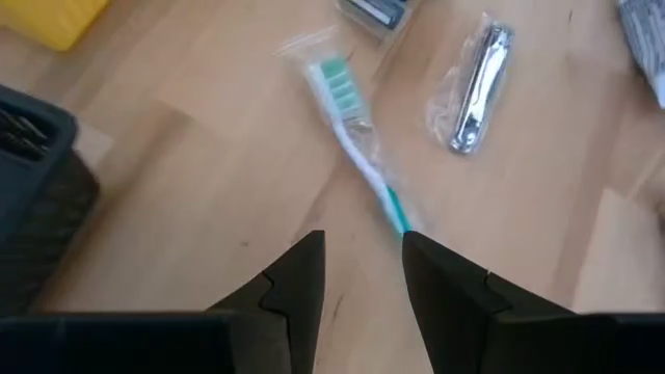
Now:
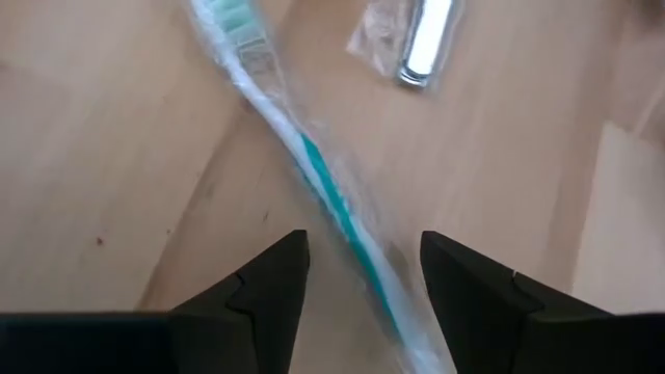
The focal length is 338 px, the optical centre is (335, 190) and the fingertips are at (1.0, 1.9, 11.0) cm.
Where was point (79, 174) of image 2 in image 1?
[234, 198]
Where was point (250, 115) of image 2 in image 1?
[347, 167]
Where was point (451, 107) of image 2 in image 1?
[487, 168]
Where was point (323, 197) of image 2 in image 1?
[398, 230]
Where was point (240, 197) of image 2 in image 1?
[337, 223]
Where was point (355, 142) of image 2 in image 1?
[420, 191]
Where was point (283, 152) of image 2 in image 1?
[370, 193]
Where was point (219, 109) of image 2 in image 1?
[326, 161]
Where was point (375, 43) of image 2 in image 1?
[436, 120]
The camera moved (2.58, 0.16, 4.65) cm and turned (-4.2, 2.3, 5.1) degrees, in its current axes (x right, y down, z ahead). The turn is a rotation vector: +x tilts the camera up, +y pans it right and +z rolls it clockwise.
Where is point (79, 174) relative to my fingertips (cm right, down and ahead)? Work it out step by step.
In image 1: (234, 198)
Lens distortion: small
With the camera's turn undone = (234, 198) rotated by (4.2, -2.3, -5.1) degrees = (219, 183)
Parallax in x = 219 - 79 = 140 px
Pixels from centre = 219 - 335 = -116 px
Depth = (focal length × move right - pixels from centre × move ahead) / parallax = (338 × 2.58 - (-116) × 4.65) / 140 = (872.04 - (-539.4)) / 140 = 1411.44 / 140 = 10.1 cm
Right of the camera ≈ -7.8 cm
Down from the camera ≈ -0.5 cm
From the fingertips = (right, down, depth) - fingertips = (-7.8, -0.5, 10.1) - (1.0, 1.9, 11.0) = (-8.8, -2.4, -0.9) cm
Between the fingers? no
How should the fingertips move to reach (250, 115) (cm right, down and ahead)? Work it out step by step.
In image 1: (347, 167)
Lens distortion: small
With the camera's turn undone = (347, 167) rotated by (4.2, -2.3, -5.1) degrees = (330, 142)
Parallax in x = 330 - 250 = 80 px
Pixels from centre = 330 - 335 = -5 px
Depth = (focal length × move right - pixels from centre × move ahead) / parallax = (338 × 2.58 - (-5) × 4.65) / 80 = (872.04 - (-23.25)) / 80 = 895.29 / 80 = 11.2 cm
Right of the camera = (x - centre x) × depth / focal length = (250 - 335) × 11.2 / 338 = -2.8 cm
Down from the camera = (y - centre y) × depth / focal length = (115 - 190) × 11.2 / 338 = -2.5 cm
From the fingertips = (right, down, depth) - fingertips = (-2.8, -2.5, 11.2) - (1.0, 1.9, 11.0) = (-3.8, -4.4, 0.2) cm
Between the fingers? no
